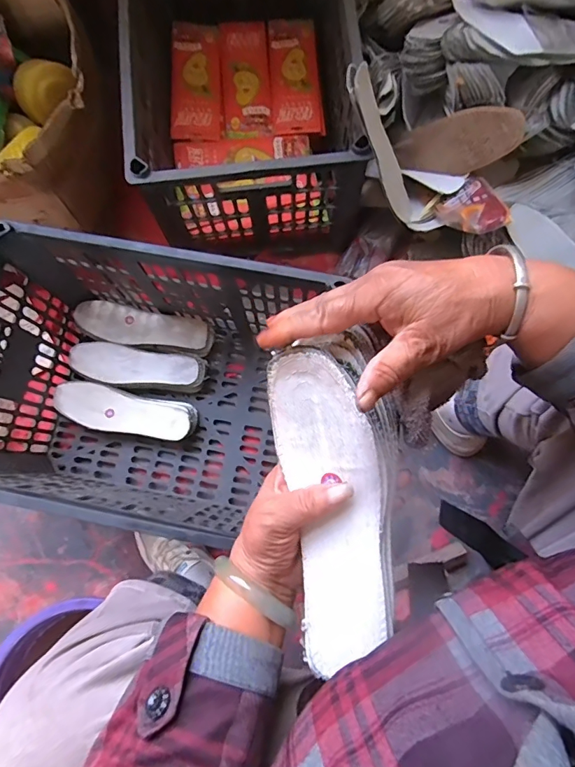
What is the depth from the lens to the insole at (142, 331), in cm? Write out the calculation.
Opposite edges: (72, 315), (213, 341)
Physical span across the line of sight ≈ 25.4 cm
Span in the image = sqrt((213 - 72)^2 + (341 - 315)^2) = 143 px
Focal length ≈ 440 px
Depth = focal length * physical span / span in the image = 440 * 25.4 / 143 = 78.2 cm
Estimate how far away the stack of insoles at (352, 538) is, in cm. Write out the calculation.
Opposite edges: (321, 336), (368, 655)
Physical span across the line of sight ≈ 22.5 cm
Span in the image = sqrt((368 - 321)^2 + (655 - 336)^2) = 322 px
Depth = focal length * physical span / span in the image = 440 * 22.5 / 322 = 30.7 cm
